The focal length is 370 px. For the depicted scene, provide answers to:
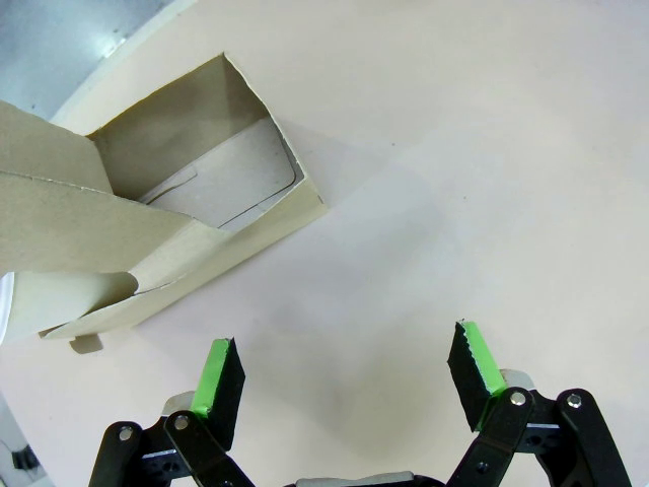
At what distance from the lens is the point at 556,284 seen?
0.22 m

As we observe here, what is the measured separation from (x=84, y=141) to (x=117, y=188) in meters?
0.07

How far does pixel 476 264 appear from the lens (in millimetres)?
226

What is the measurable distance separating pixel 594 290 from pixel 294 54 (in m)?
0.28

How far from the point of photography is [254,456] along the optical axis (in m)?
0.24

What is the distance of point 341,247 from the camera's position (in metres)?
0.24

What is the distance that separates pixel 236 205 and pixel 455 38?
208 millimetres

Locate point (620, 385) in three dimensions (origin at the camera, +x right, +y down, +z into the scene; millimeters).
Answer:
(229, 105, 204)

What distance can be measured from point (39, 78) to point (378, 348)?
2172mm

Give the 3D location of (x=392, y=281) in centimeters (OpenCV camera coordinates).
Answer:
(4.4, 2.1, 23.3)

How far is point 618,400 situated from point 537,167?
193 millimetres

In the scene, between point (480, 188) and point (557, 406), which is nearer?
point (557, 406)

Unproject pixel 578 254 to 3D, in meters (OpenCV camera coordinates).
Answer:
(0.179, 0.004, 0.216)

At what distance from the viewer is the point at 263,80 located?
25.4cm

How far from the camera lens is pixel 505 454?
0.223 feet

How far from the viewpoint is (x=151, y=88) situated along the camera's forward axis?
0.27m

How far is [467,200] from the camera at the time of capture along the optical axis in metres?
0.23

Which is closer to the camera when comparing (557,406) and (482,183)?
(557,406)

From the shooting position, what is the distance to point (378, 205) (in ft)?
0.78

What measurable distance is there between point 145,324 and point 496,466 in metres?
0.26

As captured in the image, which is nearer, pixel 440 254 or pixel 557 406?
pixel 557 406

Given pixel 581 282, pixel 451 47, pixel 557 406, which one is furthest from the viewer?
pixel 451 47

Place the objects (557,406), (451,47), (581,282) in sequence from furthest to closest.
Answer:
(451,47) → (581,282) → (557,406)
